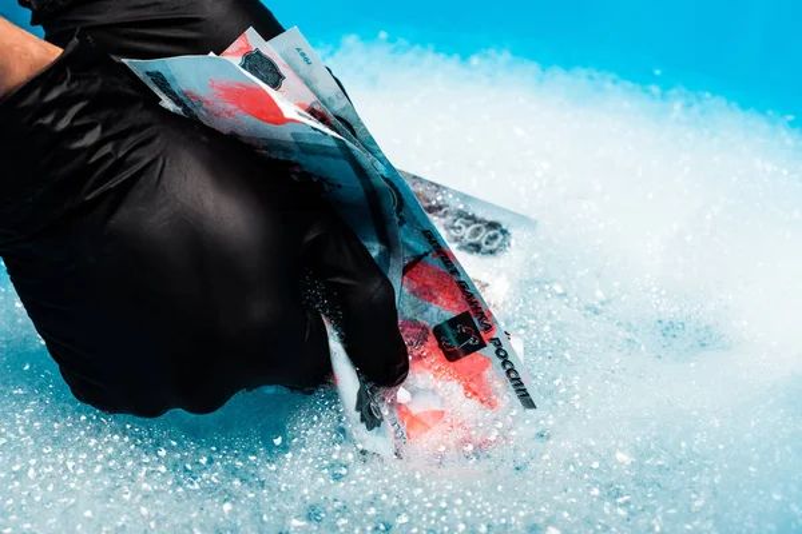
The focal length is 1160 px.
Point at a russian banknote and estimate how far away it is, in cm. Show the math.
Position in the image: (362, 192)
Endpoints: (226, 52), (531, 405)
Apparent size = sqrt((531 - 226)^2 + (405 - 52)^2) = 467 px
Real size: about 14.5 cm
Distance = focal length * real size / apparent size = 1160 * 14.5 / 467 = 36.0 cm
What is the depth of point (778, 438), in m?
0.464
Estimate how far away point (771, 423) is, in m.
0.467
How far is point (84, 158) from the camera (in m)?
0.322
